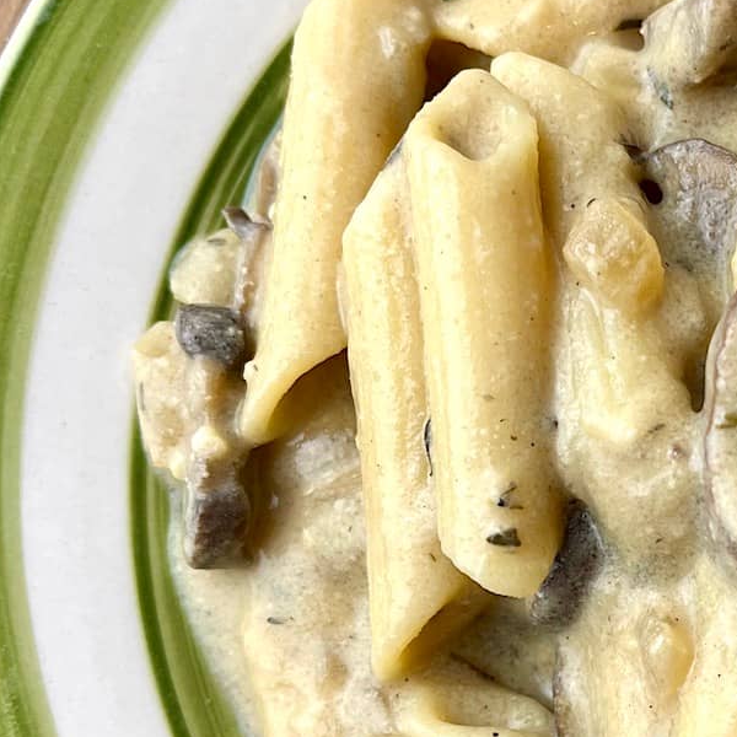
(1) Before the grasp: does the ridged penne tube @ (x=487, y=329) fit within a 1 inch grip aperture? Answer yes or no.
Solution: Yes.
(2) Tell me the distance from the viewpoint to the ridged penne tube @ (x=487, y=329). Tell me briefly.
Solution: Close to 9.8 inches.
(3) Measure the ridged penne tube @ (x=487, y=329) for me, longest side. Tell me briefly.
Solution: around 2.2 inches
